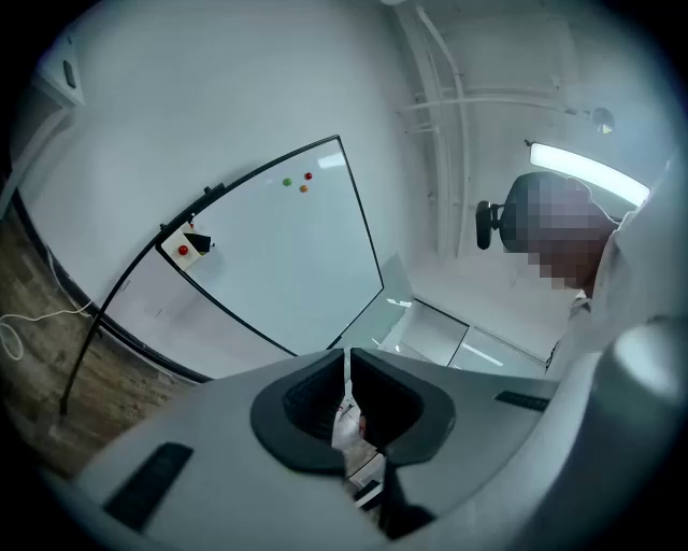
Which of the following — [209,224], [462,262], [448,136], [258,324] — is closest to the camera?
[209,224]

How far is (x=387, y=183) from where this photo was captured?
1.643 m

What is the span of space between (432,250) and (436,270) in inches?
15.49

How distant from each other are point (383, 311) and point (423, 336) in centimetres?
96.5

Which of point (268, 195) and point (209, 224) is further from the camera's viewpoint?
point (268, 195)

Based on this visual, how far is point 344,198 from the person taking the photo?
838mm

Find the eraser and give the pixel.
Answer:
(198, 241)

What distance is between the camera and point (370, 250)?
1101mm

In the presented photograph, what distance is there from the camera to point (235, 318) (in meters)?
0.616

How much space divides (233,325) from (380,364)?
1.209 m

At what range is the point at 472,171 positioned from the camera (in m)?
1.607

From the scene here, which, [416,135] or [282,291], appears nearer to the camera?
[282,291]

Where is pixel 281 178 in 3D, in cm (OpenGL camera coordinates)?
(-25.9, 38.9, -59.4)

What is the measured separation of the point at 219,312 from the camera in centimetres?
87.9

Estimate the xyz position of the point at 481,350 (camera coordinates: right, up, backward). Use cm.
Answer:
(187.4, -107.1, -170.7)

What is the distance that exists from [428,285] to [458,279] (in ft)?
1.625

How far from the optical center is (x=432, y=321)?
6.798 feet

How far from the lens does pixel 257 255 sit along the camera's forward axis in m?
0.621
